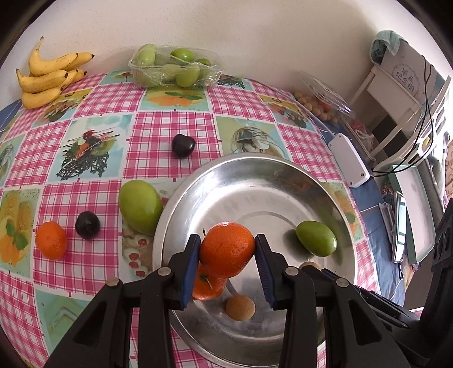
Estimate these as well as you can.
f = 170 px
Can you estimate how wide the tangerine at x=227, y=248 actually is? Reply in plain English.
Measured across, the tangerine at x=227, y=248 comes to 32 millimetres.
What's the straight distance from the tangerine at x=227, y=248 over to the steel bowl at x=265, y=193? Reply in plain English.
Going straight from the tangerine at x=227, y=248 to the steel bowl at x=265, y=193 covers 125 millimetres.
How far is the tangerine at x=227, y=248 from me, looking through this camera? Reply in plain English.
From the viewpoint of this photo, the tangerine at x=227, y=248 is 101 millimetres away.
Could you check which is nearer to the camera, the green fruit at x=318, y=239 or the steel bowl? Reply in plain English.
Measured from the camera, the closer of the green fruit at x=318, y=239 and the steel bowl is the green fruit.
